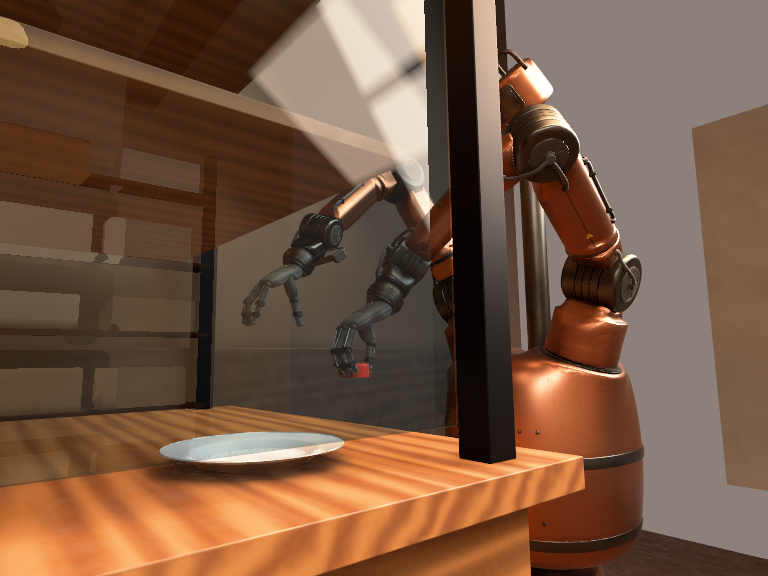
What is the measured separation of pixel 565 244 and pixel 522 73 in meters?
0.442

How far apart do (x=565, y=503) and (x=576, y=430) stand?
124 mm

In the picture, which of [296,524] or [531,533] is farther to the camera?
[531,533]

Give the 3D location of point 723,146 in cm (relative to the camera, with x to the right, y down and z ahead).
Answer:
(294.3, -122.7, 449.1)

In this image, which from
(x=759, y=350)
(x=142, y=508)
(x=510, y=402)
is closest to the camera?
(x=142, y=508)

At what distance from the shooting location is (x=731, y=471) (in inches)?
167.79

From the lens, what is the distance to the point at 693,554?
278.7 centimetres

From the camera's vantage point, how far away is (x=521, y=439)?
91.4 cm

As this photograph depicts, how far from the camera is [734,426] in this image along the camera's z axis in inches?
168.11

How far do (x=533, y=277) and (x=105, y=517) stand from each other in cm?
92.1

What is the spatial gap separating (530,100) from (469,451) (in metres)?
0.813

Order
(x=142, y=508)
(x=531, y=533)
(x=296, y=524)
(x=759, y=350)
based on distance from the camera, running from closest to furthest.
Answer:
1. (x=296, y=524)
2. (x=142, y=508)
3. (x=531, y=533)
4. (x=759, y=350)

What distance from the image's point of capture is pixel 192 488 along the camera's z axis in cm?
50.7

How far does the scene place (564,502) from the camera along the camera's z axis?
34.87 inches

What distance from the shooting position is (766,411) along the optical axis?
4111 millimetres

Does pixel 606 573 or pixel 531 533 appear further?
pixel 606 573

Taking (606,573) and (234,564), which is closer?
(234,564)

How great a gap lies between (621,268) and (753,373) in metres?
4.239

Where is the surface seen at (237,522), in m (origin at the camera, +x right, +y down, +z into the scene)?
(-0.113, 0.180, 0.398)

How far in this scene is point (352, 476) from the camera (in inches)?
21.65

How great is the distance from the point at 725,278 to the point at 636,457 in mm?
4235

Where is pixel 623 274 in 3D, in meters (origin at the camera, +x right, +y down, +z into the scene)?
(0.423, -0.024, 0.916)

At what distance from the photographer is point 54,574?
1.000 ft
